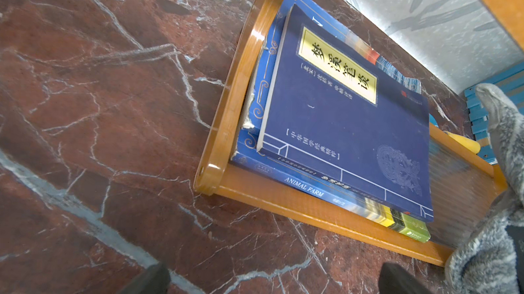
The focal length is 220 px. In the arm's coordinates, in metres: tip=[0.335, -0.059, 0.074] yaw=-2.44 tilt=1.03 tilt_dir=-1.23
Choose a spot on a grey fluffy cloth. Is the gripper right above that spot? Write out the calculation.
Grey fluffy cloth: at (520, 193)
Spot straight below the gripper: (224, 272)
Offset right in the picture ≈ 0.217 m
Offset up in the picture ≈ 0.054 m
Picture right, in the arm's axes = (cos(yaw), sin(yaw)) = (cos(-2.44), sin(-2.44)) = (-0.764, -0.645)
Picture up, in the arm's axes = (-sin(yaw), cos(yaw)) = (0.645, -0.764)
Move = offset right · picture right + offset up · picture up = 0.217 · (-0.764, -0.645) + 0.054 · (0.645, -0.764) = (-0.131, -0.181) m
Goal = tip + move = (0.335, -0.059) + (-0.131, -0.181) = (0.204, -0.240) m
Length of the move = √((-0.131)² + (-0.181)²) = 0.223 m
Lined up (within 0.02 m)? 0.223 ≥ 0.02, so no
